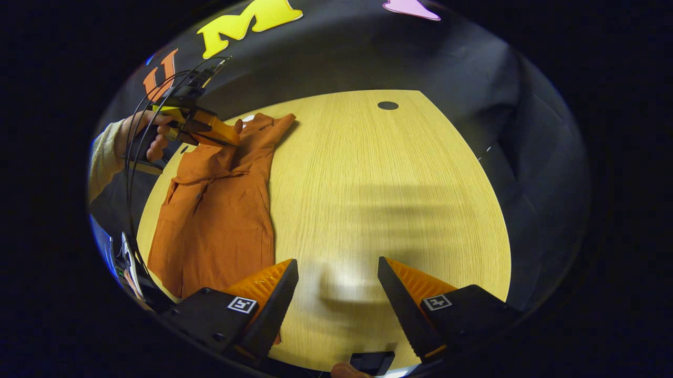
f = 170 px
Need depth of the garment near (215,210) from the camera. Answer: 24.8 centimetres.
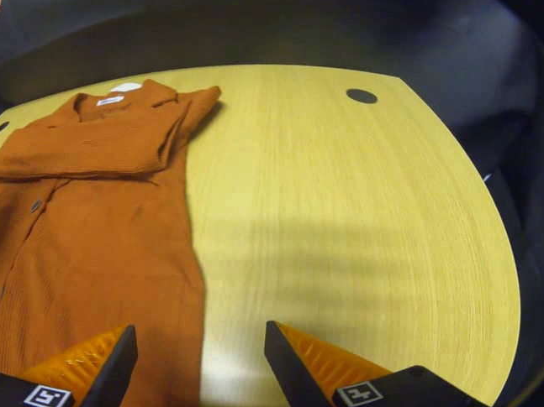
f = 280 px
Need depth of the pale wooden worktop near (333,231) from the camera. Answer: 23.6 centimetres.
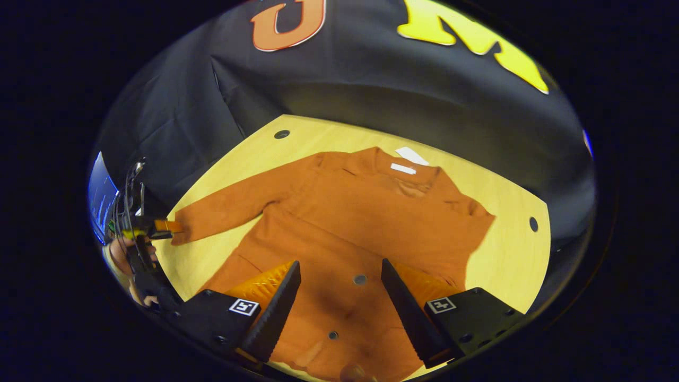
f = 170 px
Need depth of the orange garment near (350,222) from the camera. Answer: 27.8 centimetres.
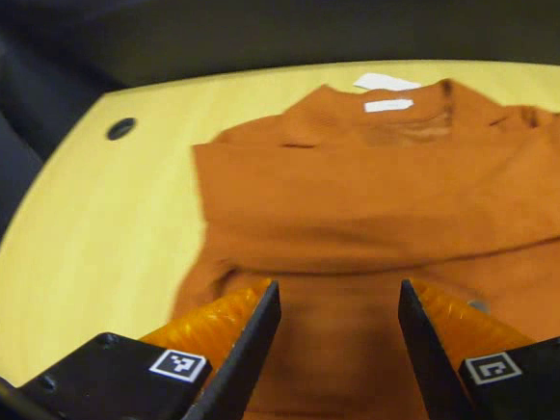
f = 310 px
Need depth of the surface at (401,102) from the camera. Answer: 32.6 centimetres.
